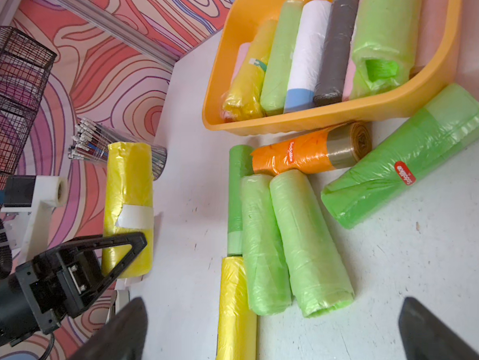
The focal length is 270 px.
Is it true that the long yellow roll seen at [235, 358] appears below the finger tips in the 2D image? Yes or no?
Yes.
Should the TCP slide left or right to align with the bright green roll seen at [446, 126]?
Right.
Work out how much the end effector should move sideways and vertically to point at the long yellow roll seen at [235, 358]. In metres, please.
0.043 metres left, then 0.236 metres down.
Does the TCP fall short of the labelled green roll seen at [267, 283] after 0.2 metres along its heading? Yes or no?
No.
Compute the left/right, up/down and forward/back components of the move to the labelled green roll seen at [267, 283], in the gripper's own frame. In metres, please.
0.006 metres left, then 0.153 metres down, then 0.141 metres forward.
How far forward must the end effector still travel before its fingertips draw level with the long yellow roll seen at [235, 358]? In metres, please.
0.117 metres.
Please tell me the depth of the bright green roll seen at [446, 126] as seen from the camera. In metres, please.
0.216 metres.
